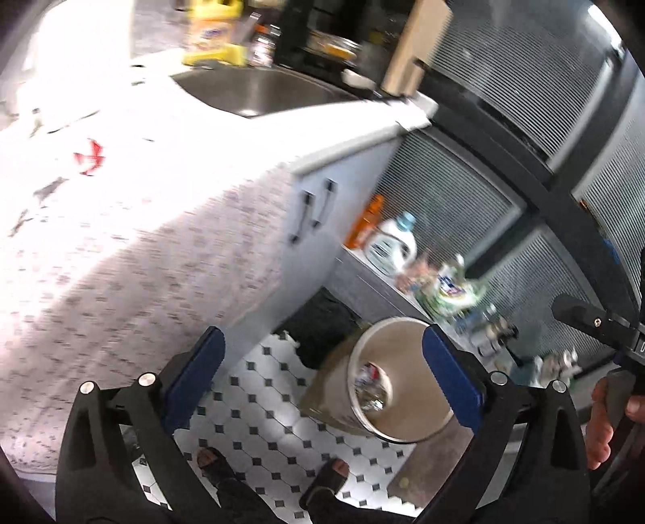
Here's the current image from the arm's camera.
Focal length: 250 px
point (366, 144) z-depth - 40 cm.
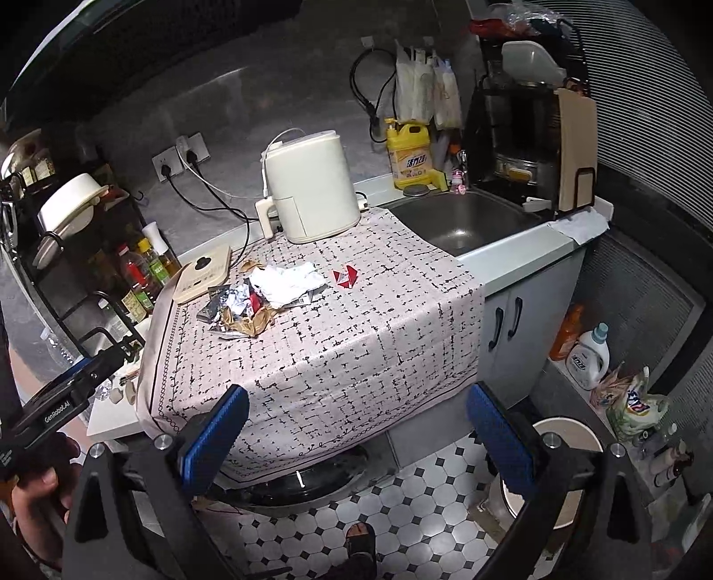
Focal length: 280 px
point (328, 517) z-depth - 92 cm.
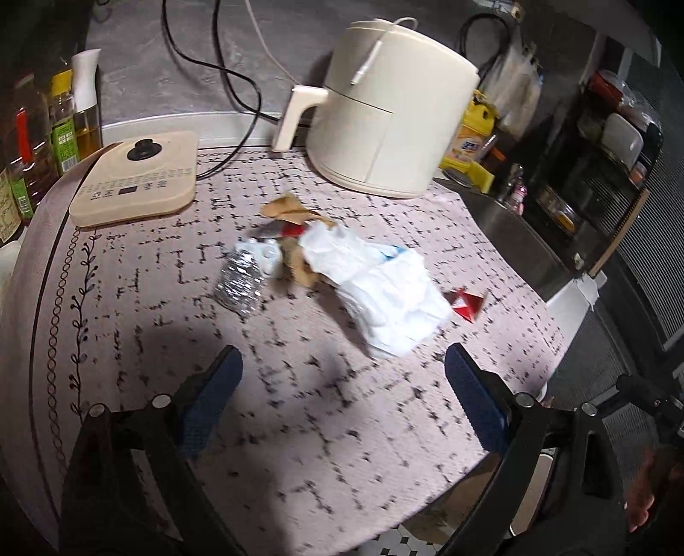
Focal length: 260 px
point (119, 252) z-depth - 19 cm.
